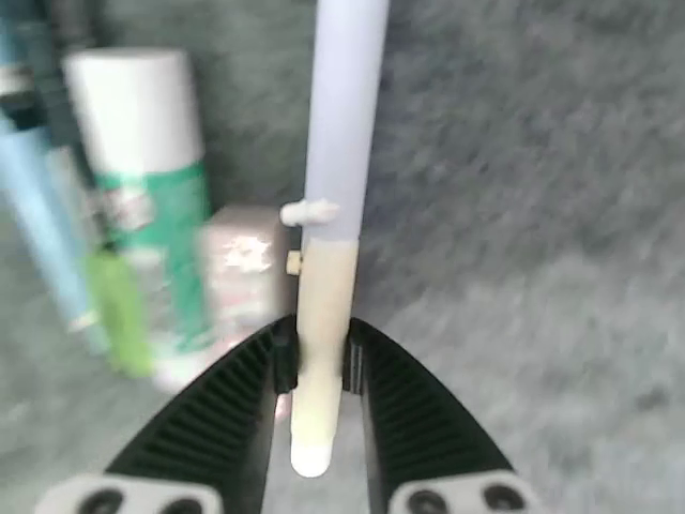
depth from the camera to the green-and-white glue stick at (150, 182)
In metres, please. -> Its depth is about 0.100 m.
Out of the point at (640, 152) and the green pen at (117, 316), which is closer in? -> That's the point at (640, 152).
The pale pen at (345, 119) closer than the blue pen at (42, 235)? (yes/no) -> Yes.
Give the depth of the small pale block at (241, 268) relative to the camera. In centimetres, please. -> The depth is 11.3 cm.
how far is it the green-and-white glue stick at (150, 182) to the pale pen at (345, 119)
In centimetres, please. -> Roughly 4.2 cm.
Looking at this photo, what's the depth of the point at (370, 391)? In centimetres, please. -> Roughly 10.4 cm.
